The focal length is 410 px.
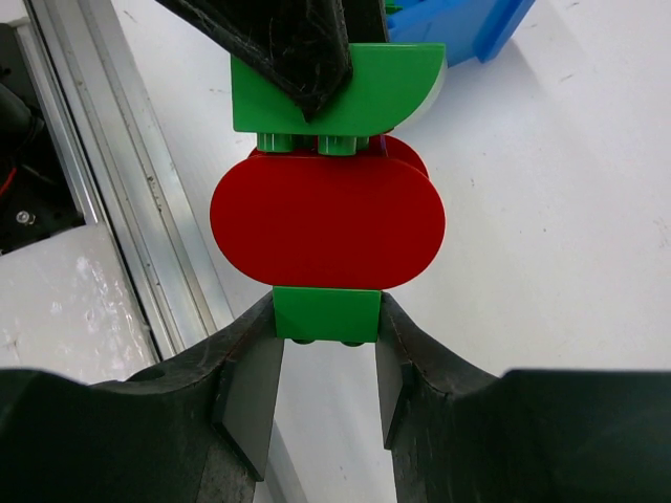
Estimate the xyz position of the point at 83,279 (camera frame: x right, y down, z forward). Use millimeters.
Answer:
(-208, 24, 325)

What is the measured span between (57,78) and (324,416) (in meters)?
0.387

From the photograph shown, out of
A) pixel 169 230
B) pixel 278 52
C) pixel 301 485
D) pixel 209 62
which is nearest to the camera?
pixel 278 52

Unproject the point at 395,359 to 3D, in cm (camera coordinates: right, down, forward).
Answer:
(1.1, 2.4, 8.8)

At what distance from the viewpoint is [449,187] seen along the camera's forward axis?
37.1cm

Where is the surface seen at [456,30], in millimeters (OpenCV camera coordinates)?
(90, -174, 327)

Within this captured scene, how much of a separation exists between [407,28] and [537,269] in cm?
22.7

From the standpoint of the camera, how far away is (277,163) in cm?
10.2

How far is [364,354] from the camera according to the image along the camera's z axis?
33.5 cm

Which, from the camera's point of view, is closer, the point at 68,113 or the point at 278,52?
the point at 278,52

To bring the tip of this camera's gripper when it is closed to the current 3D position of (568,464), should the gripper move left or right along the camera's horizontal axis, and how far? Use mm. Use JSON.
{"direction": "right", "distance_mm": 22}

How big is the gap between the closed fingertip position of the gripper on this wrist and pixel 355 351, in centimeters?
19.8

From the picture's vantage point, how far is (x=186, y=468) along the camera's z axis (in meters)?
0.063

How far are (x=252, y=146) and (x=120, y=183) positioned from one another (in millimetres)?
120

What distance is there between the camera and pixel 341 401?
1.071ft

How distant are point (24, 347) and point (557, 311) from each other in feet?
1.424

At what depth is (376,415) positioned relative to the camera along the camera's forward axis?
0.326 meters

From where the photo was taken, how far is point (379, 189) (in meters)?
0.103

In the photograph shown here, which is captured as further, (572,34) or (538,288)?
(572,34)

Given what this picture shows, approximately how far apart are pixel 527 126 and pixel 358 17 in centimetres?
33.5

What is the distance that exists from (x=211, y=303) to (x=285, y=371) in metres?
0.083

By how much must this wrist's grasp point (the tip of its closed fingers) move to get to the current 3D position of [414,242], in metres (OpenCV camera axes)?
(0.024, -0.021, -0.040)

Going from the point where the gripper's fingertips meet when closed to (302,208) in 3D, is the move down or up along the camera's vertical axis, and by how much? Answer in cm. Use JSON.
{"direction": "up", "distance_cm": 3.0}

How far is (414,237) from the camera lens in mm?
109

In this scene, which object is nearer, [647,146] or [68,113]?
[68,113]

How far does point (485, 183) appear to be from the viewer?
0.374m

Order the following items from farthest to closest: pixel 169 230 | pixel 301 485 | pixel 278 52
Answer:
pixel 169 230, pixel 301 485, pixel 278 52
